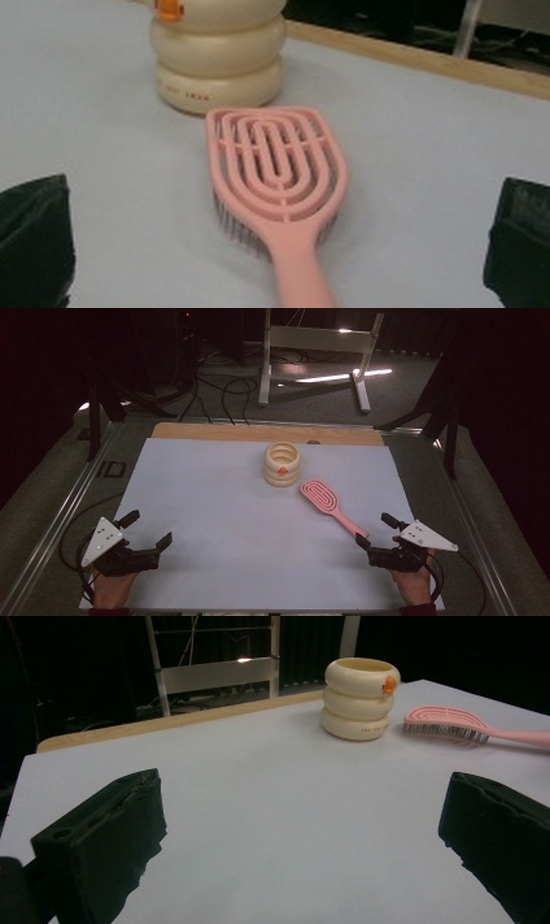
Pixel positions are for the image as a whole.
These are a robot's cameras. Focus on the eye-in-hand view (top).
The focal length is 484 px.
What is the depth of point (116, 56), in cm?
45.6
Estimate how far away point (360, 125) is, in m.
0.35
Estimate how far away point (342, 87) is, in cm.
39.8
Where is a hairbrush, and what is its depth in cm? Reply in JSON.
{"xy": [275, 160], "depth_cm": 26.5}
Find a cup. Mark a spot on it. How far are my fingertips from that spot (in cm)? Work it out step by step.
Where the fingertips would meet: at (267, 202), depth ≈ 11.2 cm
Cup: at (218, 32), depth ≈ 31.9 cm
Forward = object depth − fingertip depth = 31.9 − 11.2 = 20.7 cm
Right of the fingertips ≈ -1.6 cm
Down from the fingertips ≈ -10.1 cm
Straight-line distance = √(forward² + right² + down²) = √(20.7² + (-1.6)² + (-10.1)²) = 23.1 cm
